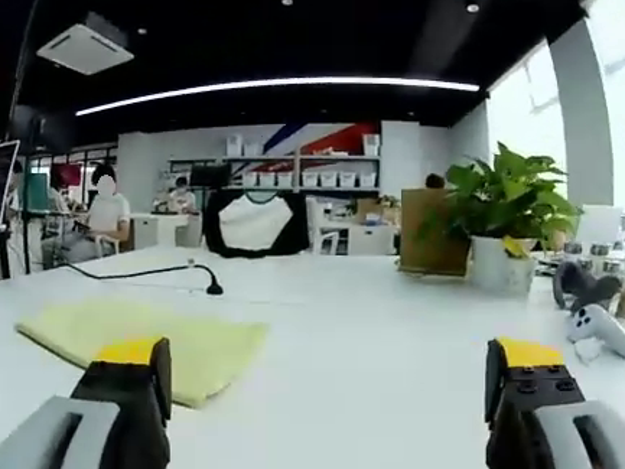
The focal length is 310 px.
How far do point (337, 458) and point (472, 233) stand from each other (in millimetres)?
648

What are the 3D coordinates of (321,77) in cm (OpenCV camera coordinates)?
(9.6, -205.3, 360.9)

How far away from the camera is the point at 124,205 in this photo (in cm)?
227.4

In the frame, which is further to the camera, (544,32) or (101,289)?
(544,32)

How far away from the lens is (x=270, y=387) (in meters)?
0.306

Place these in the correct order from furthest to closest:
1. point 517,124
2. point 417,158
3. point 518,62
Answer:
1. point 417,158
2. point 517,124
3. point 518,62

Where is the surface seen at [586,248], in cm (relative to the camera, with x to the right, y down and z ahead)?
(63.8, 5.5, 49.7)

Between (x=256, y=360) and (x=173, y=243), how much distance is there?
372.1 centimetres

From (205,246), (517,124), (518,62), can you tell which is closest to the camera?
(205,246)

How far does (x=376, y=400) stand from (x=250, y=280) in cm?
55.8

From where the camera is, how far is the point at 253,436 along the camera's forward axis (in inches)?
8.70

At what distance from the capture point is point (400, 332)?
45.2 cm

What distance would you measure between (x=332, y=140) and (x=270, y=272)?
477.3cm

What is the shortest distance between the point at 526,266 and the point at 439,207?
318 mm

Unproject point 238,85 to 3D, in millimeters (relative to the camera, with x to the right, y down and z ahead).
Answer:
(-1062, -2060, 3823)

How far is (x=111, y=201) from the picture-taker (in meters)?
2.207

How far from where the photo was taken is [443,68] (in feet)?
10.589

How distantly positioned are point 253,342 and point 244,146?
216.77 inches

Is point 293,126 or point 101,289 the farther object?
point 293,126

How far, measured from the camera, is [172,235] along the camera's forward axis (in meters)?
3.650

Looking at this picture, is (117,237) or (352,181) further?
(352,181)

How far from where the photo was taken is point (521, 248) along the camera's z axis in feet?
1.873

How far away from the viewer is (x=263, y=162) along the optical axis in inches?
212.45
